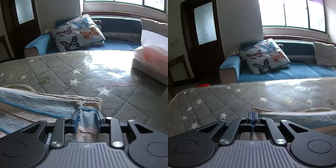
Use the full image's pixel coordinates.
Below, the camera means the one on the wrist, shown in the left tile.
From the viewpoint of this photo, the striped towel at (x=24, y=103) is 0.176 m away.
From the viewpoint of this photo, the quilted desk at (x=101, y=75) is 0.258 m away.
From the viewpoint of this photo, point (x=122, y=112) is 0.171 m away.
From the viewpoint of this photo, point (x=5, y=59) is 2.051 m away.
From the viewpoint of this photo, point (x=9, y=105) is 0.176 m away.
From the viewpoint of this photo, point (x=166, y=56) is 0.195 m away.
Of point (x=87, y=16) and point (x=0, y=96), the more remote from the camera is point (x=87, y=16).
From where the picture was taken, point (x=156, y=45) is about 0.217 m away.
